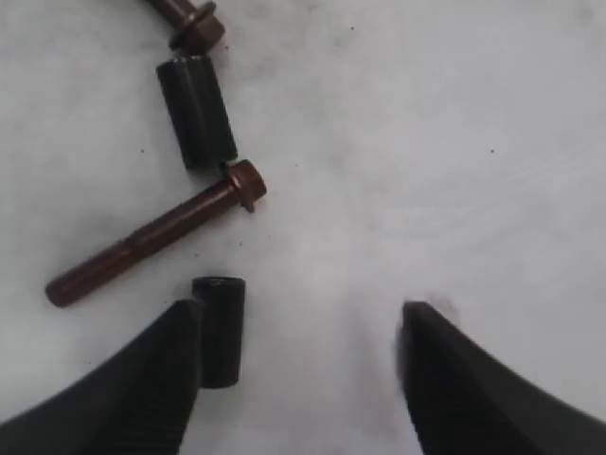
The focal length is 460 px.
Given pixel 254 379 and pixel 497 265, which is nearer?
pixel 254 379

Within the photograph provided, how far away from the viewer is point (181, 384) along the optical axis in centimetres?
10.1

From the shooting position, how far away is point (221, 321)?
0.500 ft

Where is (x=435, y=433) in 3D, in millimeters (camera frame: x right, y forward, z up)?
(27, 97, -47)

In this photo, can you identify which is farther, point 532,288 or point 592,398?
point 592,398

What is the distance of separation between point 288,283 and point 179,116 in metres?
0.072

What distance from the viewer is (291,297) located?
0.175 meters

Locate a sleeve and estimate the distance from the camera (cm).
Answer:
(220, 330), 15.2 cm

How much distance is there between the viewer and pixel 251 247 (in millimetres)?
168

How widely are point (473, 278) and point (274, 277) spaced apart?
9.4cm

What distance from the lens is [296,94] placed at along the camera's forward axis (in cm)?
16.9

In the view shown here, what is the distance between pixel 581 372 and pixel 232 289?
7.76 inches

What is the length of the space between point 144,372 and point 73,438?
0.021 meters

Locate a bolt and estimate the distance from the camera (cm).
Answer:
[156,232], 14.8 cm

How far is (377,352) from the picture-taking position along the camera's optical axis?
19.2 centimetres

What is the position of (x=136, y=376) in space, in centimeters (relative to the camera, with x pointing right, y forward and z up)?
(-2.9, 8.1, -2.9)

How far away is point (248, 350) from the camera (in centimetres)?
17.1

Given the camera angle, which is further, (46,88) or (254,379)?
(254,379)

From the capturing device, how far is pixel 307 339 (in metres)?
0.180
